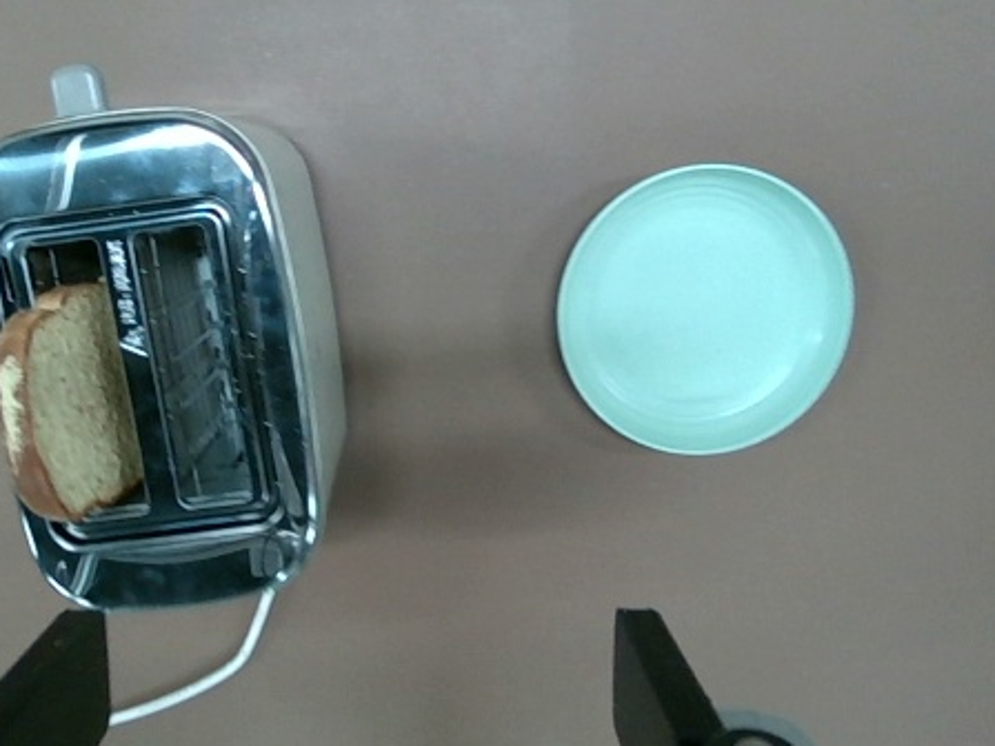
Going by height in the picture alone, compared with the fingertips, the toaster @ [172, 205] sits higher.
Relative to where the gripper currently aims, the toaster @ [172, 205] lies 4.2 inches left and 3.4 inches up.
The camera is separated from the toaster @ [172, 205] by 15.9 inches.
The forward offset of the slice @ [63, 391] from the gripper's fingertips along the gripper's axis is 9.2 inches.
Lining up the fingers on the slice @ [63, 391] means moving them 6.1 inches left and 0.0 inches up.
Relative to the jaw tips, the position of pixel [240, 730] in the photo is lower.
